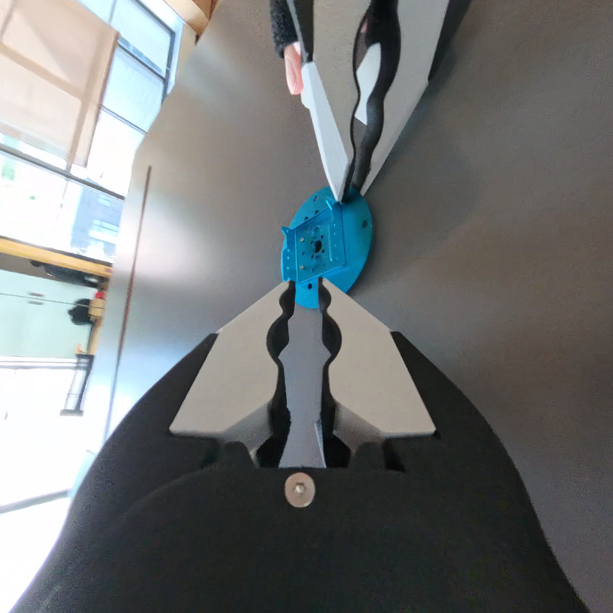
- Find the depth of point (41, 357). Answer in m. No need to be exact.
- 2.59 metres.
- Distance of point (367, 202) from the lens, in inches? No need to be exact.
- 6 inches.
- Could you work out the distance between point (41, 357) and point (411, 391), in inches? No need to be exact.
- 144 inches.
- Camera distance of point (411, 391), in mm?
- 73 millimetres.
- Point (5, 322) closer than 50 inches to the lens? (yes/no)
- No.
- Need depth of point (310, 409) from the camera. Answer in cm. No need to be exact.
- 16 centimetres.
